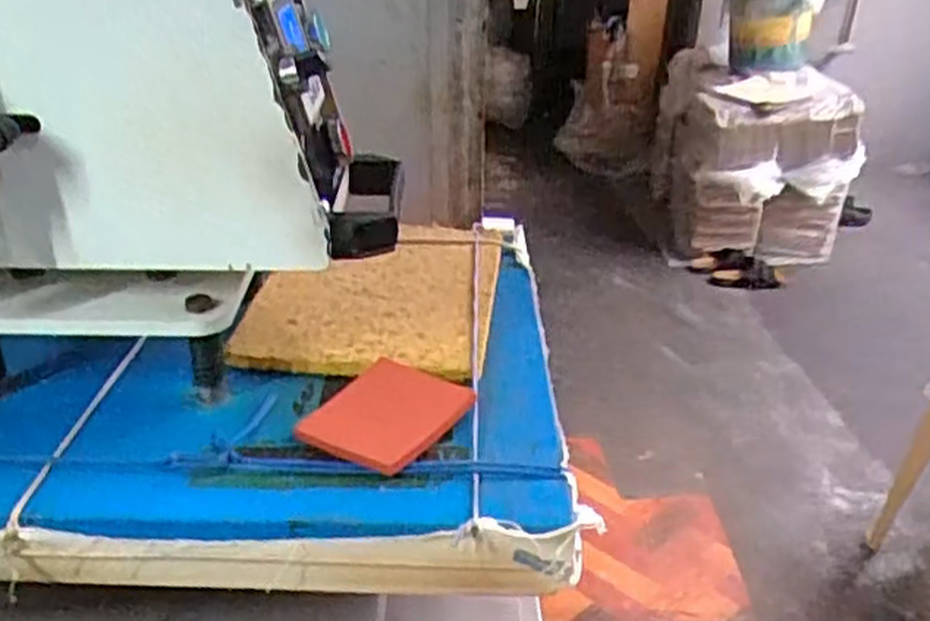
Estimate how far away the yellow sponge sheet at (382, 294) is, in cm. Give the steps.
Endpoints: (250, 302), (492, 313)
Physical span ≈ 19.0 cm
Span in the image = √((492 - 250)² + (313 - 302)²) = 242 px
Focal length ≈ 870 px
Depth = focal length · physical span / span in the image = 870 · 19.0 / 242 = 68.3 cm
